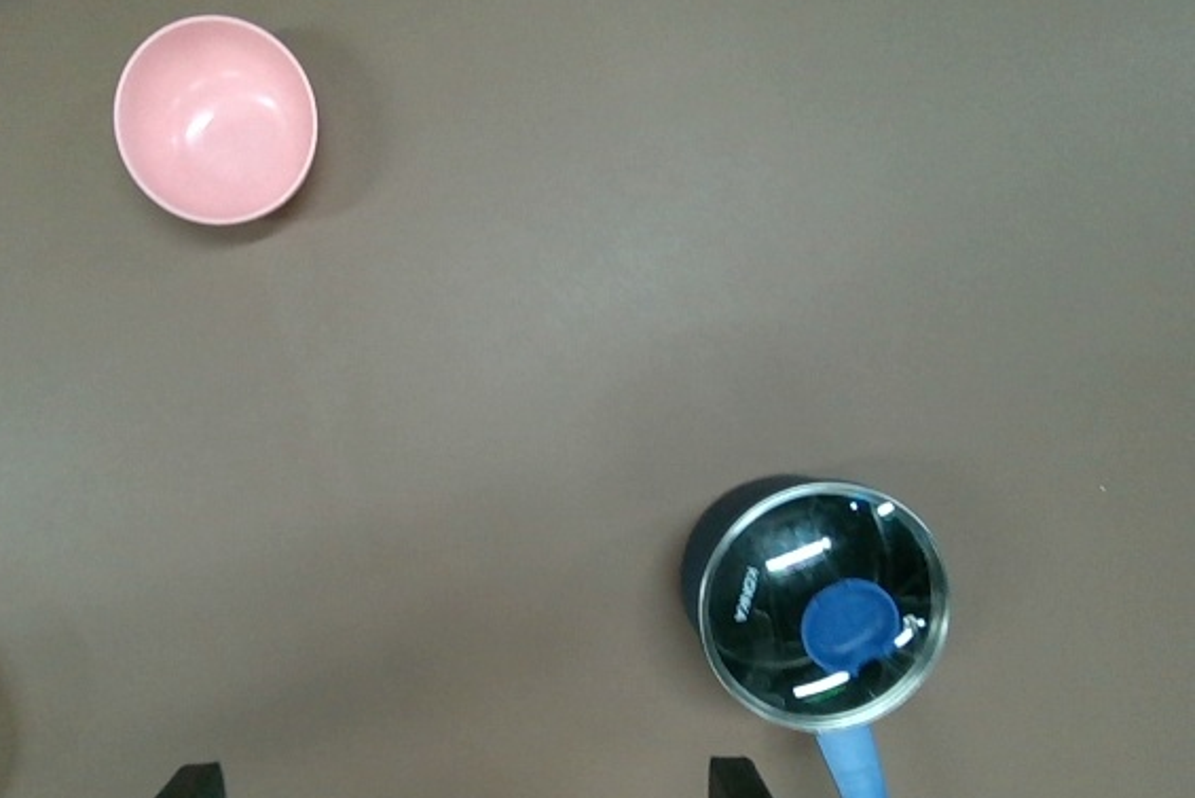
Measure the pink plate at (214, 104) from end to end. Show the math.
Real size ~ 13.9 cm
Edge pixels: (215, 15), (215, 223)
Apparent size = 223 - 15 = 208 px
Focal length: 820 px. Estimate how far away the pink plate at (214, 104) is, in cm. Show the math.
Distance = focal length * real size / apparent size = 820 * 13.9 / 208 = 54.8 cm
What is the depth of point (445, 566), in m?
0.64
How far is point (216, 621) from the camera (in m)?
0.64
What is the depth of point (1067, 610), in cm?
64.7
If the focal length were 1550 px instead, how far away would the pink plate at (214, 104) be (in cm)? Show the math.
Distance = focal length * real size / apparent size = 1550 * 13.9 / 208 = 103.6 cm
